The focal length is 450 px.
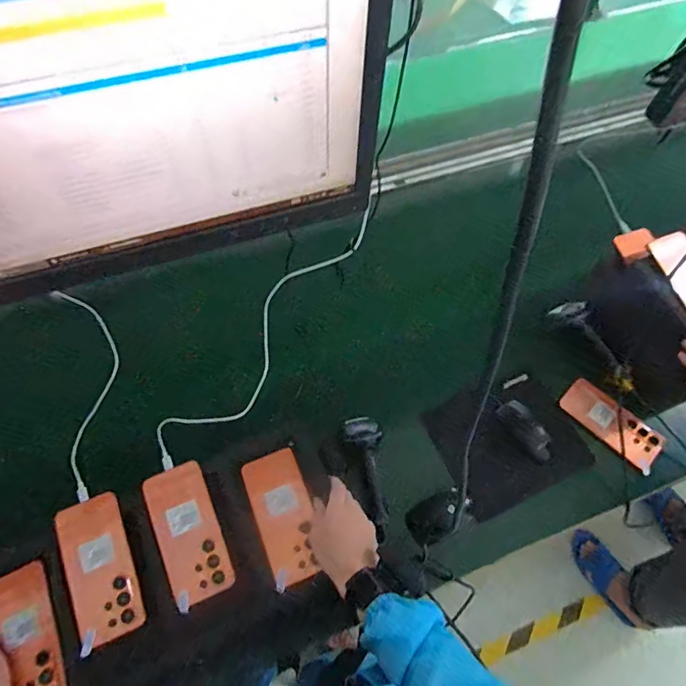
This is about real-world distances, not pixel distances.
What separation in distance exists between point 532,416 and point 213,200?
0.643 meters

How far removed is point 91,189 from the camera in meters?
0.345

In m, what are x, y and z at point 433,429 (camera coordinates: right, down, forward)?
(0.150, 0.144, 0.755)

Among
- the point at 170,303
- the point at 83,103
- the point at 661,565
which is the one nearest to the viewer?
the point at 83,103

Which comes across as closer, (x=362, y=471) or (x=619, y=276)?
(x=362, y=471)

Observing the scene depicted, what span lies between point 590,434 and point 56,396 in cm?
95.0

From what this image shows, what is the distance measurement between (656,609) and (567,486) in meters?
0.745

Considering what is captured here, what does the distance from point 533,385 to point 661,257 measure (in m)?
0.295

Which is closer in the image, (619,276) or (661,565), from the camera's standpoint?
(619,276)

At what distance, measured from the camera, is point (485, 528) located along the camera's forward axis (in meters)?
0.704

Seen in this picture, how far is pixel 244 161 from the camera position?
374mm

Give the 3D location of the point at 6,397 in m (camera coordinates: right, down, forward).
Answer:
(-0.579, 0.094, 0.783)

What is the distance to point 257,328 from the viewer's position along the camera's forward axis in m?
0.614

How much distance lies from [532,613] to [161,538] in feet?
3.630

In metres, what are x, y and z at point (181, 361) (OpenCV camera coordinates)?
(-0.218, 0.025, 0.612)

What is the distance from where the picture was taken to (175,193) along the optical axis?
37.9cm

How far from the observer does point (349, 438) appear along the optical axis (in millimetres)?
713

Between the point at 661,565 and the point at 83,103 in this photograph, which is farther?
the point at 661,565

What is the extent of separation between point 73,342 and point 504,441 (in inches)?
31.01

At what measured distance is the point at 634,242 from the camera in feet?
2.626

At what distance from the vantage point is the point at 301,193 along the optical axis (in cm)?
41.9

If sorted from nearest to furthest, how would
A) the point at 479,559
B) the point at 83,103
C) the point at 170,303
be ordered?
1. the point at 83,103
2. the point at 170,303
3. the point at 479,559

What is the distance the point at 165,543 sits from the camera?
0.583 meters
